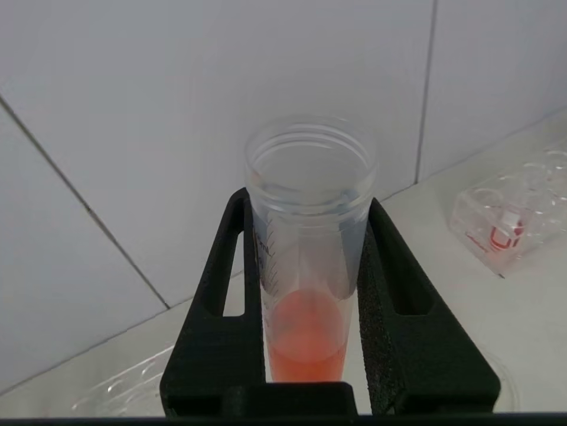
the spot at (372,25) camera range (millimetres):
357
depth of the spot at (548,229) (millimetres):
478
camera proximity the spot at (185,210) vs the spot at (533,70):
spot at (185,210)
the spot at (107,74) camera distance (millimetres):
296
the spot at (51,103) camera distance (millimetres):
292
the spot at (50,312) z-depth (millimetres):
435
